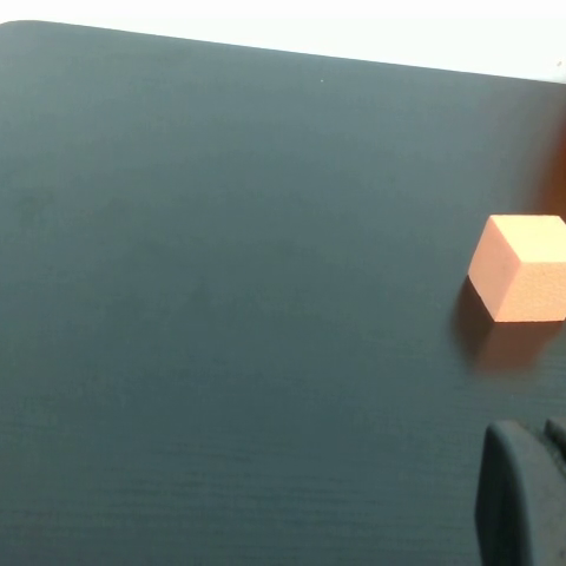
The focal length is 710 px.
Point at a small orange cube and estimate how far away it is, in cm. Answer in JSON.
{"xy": [530, 258], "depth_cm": 32.6}
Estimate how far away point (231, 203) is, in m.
0.401
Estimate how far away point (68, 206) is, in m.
0.381
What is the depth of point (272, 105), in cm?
50.1
